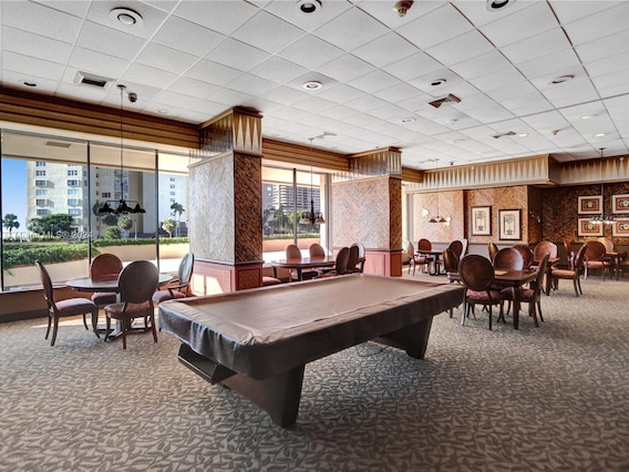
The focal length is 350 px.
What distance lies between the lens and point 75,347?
4.27m

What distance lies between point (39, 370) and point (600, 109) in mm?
8738

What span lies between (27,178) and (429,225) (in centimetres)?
1130

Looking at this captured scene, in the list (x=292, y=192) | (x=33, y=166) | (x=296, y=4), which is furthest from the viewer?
(x=292, y=192)

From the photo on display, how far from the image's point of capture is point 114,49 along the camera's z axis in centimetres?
375

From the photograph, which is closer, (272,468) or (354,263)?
(272,468)

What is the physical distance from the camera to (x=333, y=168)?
359 inches

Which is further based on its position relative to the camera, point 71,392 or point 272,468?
point 71,392

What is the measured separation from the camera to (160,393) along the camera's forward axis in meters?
3.10

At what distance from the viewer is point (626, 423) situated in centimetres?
264

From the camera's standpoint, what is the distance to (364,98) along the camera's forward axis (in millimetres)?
5326

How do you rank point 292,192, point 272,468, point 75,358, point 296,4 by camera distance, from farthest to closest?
point 292,192 > point 75,358 > point 296,4 > point 272,468

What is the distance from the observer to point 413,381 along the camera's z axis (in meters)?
3.36

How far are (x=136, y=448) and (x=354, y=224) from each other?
767 centimetres

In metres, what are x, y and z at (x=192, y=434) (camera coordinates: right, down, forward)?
(-0.88, 1.43, 2.49)

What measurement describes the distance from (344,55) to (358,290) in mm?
2680

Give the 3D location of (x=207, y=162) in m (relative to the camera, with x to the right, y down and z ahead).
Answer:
(-1.99, -1.37, 6.43)

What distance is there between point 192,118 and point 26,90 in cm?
232

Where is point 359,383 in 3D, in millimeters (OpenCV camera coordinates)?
(422, 1397, 3313)

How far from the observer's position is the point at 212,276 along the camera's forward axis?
637 cm

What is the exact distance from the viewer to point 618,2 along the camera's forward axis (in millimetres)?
3138

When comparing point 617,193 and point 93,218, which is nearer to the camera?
point 93,218

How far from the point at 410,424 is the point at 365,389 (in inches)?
24.5
